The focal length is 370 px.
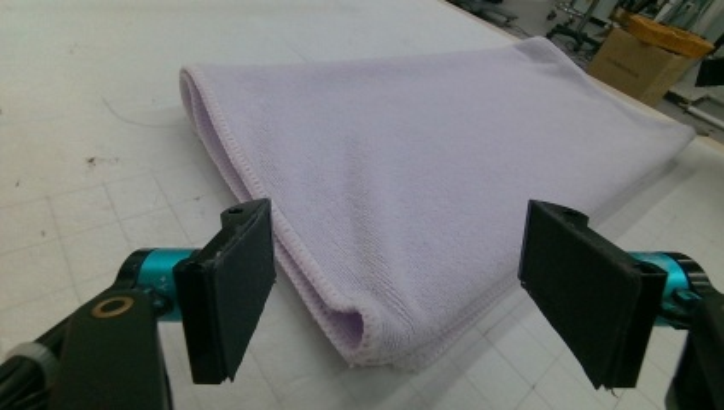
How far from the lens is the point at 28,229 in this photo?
0.449ft

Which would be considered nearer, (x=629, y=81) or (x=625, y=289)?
(x=625, y=289)

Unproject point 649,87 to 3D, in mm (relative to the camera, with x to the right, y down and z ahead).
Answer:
(1742, -709, 2228)

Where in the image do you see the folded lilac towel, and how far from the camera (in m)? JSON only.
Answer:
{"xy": [444, 161], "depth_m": 0.215}

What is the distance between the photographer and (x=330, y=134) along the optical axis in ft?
0.680

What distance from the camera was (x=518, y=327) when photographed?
0.516 ft

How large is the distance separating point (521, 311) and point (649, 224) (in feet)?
0.470

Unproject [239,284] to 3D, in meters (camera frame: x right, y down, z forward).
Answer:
(-0.025, 0.016, 0.076)

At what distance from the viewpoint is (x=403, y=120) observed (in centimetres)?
23.5

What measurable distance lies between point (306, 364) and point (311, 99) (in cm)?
15.3

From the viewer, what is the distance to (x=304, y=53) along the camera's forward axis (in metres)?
0.305

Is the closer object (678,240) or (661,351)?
(661,351)

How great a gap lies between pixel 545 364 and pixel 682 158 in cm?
30.5

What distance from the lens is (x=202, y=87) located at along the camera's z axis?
0.589ft

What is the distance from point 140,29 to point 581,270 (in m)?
0.318

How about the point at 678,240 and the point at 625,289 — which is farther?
the point at 678,240

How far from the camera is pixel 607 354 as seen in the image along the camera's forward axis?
0.069 m

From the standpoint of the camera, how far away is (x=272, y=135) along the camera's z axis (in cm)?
19.1
